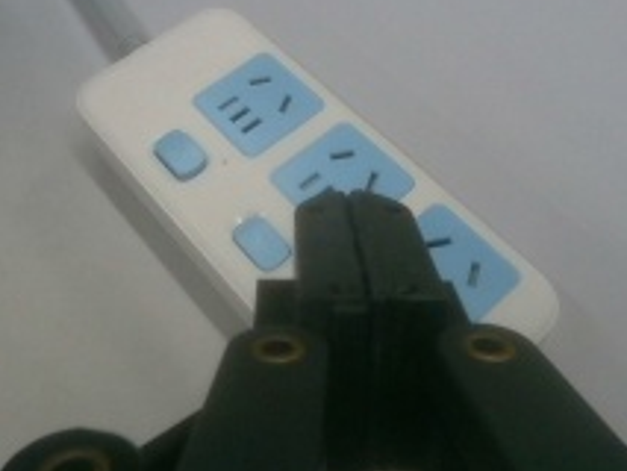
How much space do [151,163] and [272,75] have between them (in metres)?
0.053

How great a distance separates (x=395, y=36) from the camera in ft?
0.883

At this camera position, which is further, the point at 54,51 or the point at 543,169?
the point at 54,51

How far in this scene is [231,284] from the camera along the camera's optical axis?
0.189 m

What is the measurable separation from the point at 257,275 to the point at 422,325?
11.4 cm

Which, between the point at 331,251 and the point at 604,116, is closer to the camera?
the point at 331,251

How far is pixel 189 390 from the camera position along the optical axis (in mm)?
204

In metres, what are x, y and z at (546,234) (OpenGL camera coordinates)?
(0.082, 0.001, -0.229)

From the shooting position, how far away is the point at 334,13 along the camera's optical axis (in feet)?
0.904

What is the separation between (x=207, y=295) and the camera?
0.218 meters

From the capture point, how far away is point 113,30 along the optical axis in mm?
271

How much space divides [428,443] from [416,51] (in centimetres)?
21.5

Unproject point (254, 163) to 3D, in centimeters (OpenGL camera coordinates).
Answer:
(-1.9, 2.3, -20.6)

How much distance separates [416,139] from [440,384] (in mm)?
184

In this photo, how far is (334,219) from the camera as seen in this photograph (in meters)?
0.109

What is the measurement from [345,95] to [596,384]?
137 mm

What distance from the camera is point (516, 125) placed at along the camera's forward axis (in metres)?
0.249

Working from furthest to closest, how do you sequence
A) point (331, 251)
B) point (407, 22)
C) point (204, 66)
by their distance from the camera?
point (407, 22) → point (204, 66) → point (331, 251)

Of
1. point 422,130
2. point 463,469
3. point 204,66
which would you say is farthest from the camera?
point 422,130

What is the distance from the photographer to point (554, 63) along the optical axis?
263 mm

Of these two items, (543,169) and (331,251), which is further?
(543,169)

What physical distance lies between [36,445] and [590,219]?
8.40 inches

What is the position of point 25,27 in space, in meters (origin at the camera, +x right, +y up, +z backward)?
(-0.127, 0.091, -0.272)
